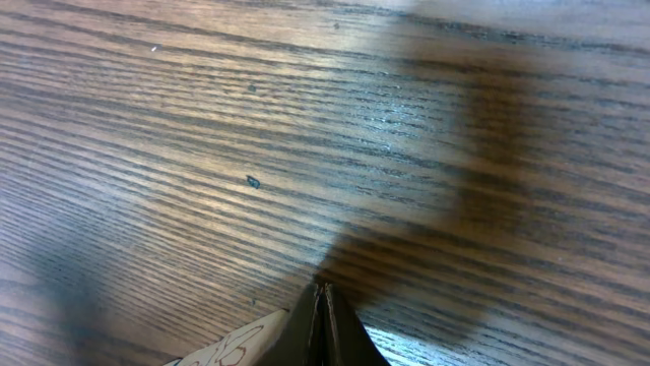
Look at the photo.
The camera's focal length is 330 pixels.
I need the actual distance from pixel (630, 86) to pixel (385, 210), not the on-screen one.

0.053 metres

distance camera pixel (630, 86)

0.061 metres

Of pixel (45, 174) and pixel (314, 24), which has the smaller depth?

pixel (314, 24)

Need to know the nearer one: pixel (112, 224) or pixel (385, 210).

pixel (385, 210)

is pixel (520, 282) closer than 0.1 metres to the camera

yep

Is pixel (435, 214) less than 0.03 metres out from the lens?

nope

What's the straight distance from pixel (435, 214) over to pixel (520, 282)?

0.025 metres

